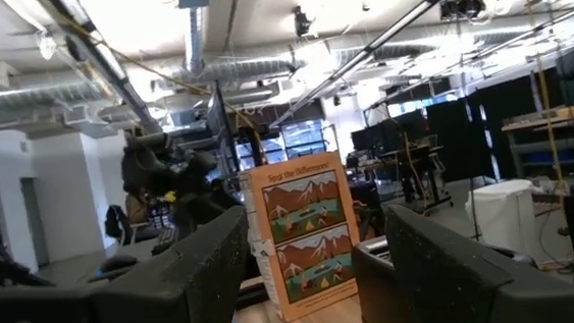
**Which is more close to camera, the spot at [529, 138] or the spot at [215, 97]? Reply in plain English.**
For the spot at [529, 138] versus the spot at [215, 97], closer to the camera is the spot at [215, 97].

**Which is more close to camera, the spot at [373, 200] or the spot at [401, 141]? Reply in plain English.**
For the spot at [373, 200] versus the spot at [401, 141], closer to the camera is the spot at [373, 200].

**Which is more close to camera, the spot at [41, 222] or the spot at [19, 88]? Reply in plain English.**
For the spot at [41, 222] versus the spot at [19, 88], closer to the camera is the spot at [19, 88].

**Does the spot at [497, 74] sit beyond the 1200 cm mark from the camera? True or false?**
false

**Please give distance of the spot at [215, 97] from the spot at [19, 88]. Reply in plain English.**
The vector from the spot at [215, 97] to the spot at [19, 88] has a length of 382 cm.

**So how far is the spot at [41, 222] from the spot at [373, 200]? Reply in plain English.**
The direct distance between the spot at [41, 222] and the spot at [373, 200] works out to 487 cm.

